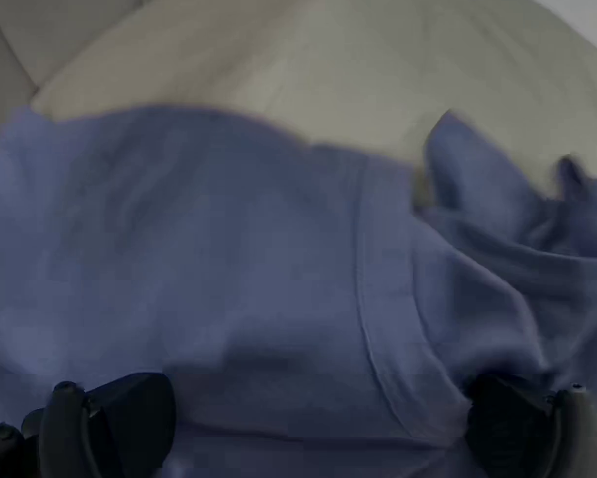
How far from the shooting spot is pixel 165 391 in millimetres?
78

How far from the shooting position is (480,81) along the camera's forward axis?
0.494 feet

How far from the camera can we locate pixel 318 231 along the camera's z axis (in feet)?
0.325

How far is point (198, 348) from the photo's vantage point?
0.086 meters

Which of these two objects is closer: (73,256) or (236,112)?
(73,256)

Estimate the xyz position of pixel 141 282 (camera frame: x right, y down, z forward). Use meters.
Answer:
(-0.061, 0.016, 0.097)

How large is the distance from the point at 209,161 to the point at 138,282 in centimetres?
6.2

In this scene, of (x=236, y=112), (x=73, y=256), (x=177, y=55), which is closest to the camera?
(x=73, y=256)

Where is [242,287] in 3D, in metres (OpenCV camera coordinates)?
(-0.019, 0.017, 0.093)

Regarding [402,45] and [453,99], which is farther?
[402,45]

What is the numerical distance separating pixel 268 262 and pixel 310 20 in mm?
195

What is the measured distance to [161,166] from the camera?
122mm

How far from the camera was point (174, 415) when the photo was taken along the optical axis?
3.12 inches

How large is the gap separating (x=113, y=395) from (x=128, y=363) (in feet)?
0.105

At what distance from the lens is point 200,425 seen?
80 millimetres

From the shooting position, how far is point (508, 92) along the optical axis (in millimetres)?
149

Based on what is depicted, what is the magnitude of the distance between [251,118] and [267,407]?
0.421 ft

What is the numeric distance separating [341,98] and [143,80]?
0.440 feet

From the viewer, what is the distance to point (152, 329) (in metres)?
0.089

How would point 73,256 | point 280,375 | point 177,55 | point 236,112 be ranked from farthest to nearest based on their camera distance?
1. point 177,55
2. point 236,112
3. point 73,256
4. point 280,375

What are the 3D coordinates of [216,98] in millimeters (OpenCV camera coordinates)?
(-47, -79, 141)

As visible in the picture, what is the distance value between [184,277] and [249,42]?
0.164m

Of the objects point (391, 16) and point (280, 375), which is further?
point (391, 16)
